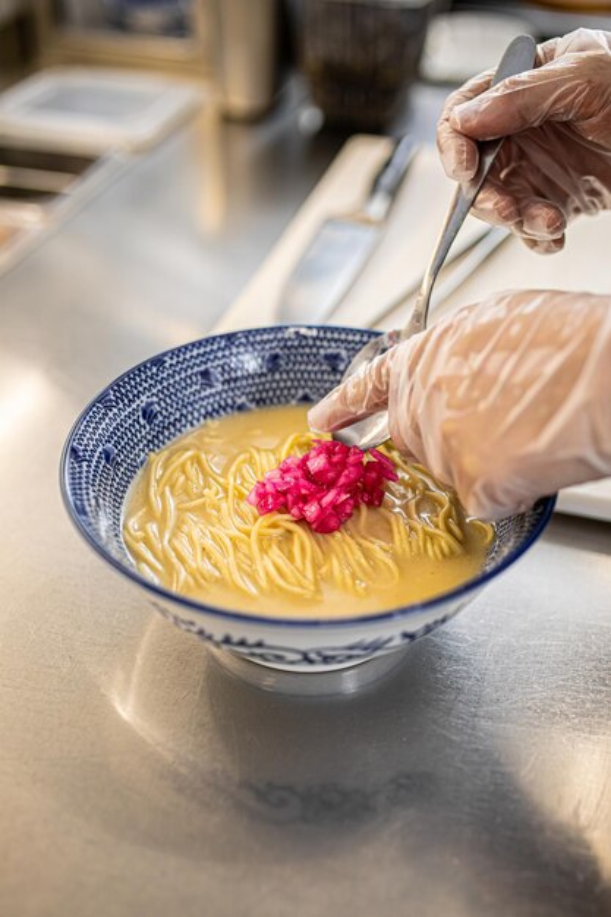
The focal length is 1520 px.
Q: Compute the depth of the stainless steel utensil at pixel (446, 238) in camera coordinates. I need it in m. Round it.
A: About 0.68 meters from the camera.
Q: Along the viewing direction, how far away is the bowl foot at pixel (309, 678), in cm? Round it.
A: About 60 centimeters.
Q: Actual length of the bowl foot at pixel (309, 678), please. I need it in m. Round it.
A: Around 0.07 meters, longest side.
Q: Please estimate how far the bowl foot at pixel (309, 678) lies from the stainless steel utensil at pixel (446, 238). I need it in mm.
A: They're about 208 millimeters apart.
